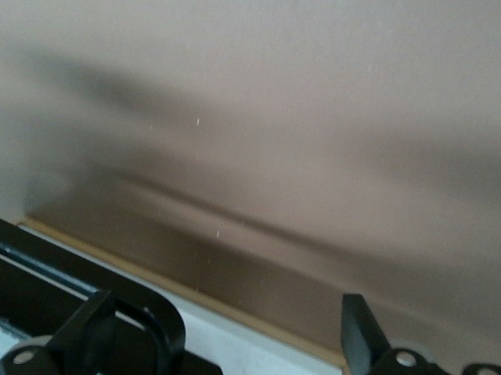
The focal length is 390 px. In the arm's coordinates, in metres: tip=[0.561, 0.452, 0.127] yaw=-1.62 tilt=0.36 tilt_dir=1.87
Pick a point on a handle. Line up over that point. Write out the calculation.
Handle: at (161, 329)
Going straight down, the gripper lands at: (300, 204)
Gap right in the picture ≈ -0.030 m
Gap up in the picture ≈ -0.015 m
Picture right, in the arm's axes = (cos(yaw), sin(yaw)) = (cos(-1.62), sin(-1.62)) = (-0.049, -0.999)
Picture up, in the arm's axes = (-sin(yaw), cos(yaw)) = (0.999, -0.049)
Move = gap right × picture right + gap up × picture up = -0.030 × (-0.049, -0.999) + (-0.015) × (0.999, -0.049) = (-0.014, 0.031) m
New position = tip + move = (0.561, 0.452) + (-0.014, 0.031) = (0.547, 0.483) m
Length of the move = √((-0.014)² + 0.031²) = 0.034 m
Lined up to begin with (within 0.02 m)? 0.034 ≥ 0.02, so no
